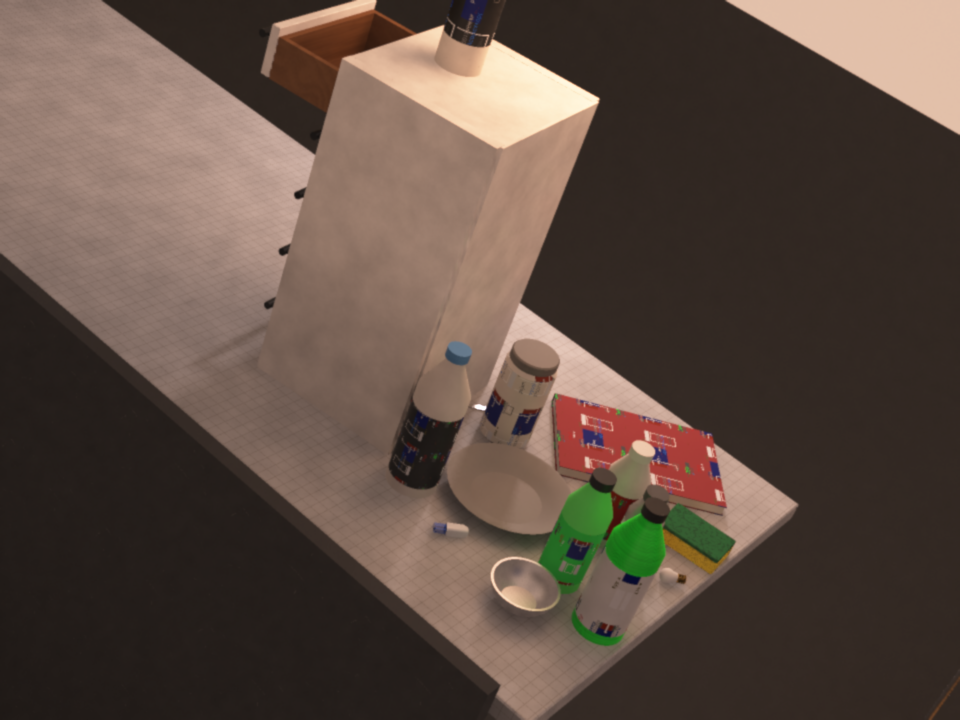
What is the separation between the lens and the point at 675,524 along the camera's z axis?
6.230 feet

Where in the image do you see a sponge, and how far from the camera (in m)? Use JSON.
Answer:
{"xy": [696, 539], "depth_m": 1.887}

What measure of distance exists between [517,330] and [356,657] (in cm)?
85.8

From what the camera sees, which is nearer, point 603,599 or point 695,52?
point 603,599

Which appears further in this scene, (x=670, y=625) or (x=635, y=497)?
(x=670, y=625)

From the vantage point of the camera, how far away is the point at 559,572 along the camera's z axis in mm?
1746

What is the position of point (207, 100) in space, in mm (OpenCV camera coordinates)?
(-466, -444, 2489)

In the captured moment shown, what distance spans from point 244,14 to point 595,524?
11.489ft

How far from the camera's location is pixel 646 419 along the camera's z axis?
2094mm

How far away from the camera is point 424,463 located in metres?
1.79

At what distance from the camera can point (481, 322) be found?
189.4 cm

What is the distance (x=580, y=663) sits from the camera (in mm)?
1679

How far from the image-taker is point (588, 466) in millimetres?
1961

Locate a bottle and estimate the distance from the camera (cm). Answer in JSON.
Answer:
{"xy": [579, 531], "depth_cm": 170.8}

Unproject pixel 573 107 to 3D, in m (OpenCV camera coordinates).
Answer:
(0.114, -0.309, 1.779)

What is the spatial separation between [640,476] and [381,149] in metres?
0.51

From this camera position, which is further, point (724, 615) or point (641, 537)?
point (724, 615)

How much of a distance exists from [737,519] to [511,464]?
330 mm

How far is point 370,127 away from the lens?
170.1 centimetres
